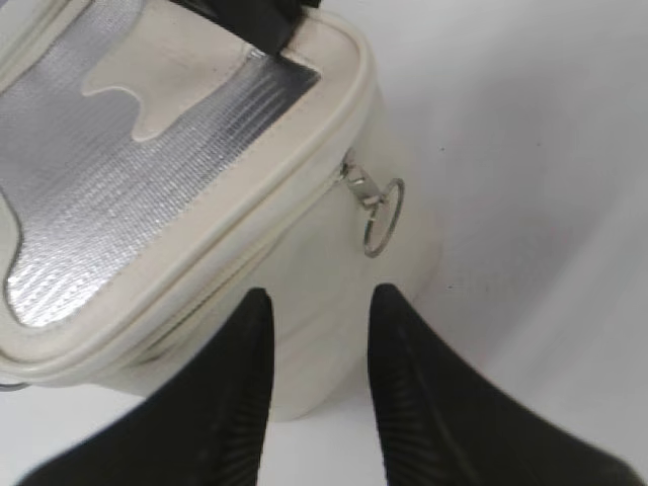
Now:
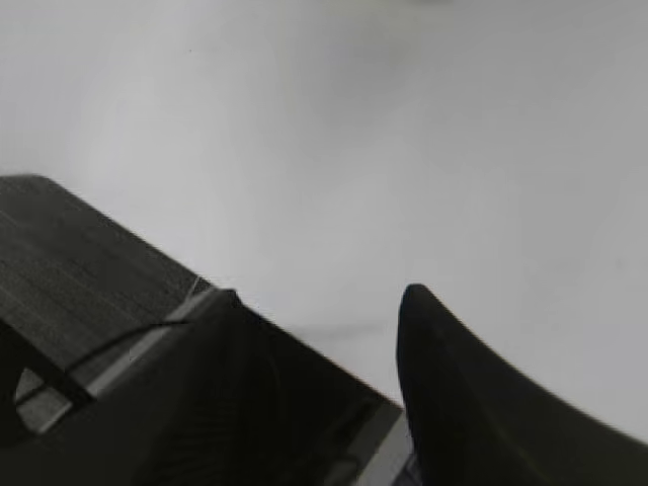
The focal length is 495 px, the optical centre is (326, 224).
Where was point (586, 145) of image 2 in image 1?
out of view
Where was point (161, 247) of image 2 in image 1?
out of view
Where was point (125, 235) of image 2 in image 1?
out of view
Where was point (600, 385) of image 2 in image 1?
out of view
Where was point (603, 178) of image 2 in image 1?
out of view
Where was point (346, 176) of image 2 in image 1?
out of view
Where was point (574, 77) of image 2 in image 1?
out of view
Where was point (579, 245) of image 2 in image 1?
out of view
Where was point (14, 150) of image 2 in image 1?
out of view
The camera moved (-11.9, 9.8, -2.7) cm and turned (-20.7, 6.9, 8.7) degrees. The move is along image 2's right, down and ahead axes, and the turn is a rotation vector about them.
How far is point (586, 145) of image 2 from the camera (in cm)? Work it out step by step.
Match in image 1: out of view, so can't triangulate
Depth ≈ 23.0 cm
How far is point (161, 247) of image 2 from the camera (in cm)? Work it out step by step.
Match in image 1: out of view, so can't triangulate
Depth ≈ 31.6 cm
